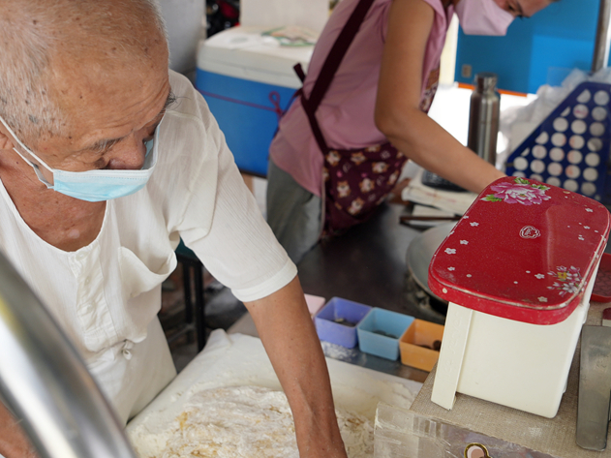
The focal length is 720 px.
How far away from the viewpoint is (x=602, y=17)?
8.14 feet

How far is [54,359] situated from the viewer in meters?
0.33

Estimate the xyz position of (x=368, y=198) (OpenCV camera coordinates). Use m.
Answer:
(0.19, -0.09, 2.20)

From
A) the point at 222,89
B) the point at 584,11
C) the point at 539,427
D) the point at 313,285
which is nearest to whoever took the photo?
the point at 539,427

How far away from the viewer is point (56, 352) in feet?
1.09

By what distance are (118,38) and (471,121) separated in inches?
62.1

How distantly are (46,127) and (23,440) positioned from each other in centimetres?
60

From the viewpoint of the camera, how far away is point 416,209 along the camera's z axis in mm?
2242

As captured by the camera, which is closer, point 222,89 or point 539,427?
point 539,427

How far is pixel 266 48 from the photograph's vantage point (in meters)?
3.63

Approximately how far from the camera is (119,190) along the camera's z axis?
3.42 feet

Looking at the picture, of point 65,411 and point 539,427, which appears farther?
point 539,427

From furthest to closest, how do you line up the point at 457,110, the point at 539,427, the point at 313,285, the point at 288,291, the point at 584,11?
the point at 457,110 → the point at 584,11 → the point at 313,285 → the point at 288,291 → the point at 539,427

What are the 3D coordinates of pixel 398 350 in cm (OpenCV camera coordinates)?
(19, 25, 148)

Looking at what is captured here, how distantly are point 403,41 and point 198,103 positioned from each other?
2.33 feet

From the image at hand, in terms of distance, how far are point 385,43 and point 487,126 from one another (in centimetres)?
55

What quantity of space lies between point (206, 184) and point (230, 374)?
420mm

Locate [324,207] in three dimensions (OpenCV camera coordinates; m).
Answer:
(0.06, -0.06, 2.18)

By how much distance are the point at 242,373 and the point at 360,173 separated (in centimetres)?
90

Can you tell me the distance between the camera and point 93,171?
989mm

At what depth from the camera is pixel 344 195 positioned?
7.04ft

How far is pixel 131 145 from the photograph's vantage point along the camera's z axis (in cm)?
99

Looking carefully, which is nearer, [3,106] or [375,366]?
[3,106]
